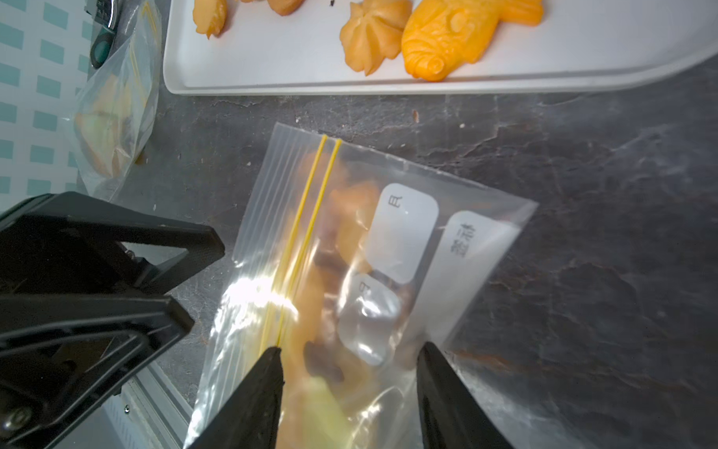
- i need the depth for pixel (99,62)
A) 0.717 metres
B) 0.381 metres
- B) 0.381 metres
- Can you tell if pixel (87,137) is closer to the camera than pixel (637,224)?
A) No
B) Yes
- A) No
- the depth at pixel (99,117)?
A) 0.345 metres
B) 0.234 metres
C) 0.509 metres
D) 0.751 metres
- A) 0.345 metres
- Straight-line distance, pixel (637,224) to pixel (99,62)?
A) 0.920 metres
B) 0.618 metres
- B) 0.618 metres
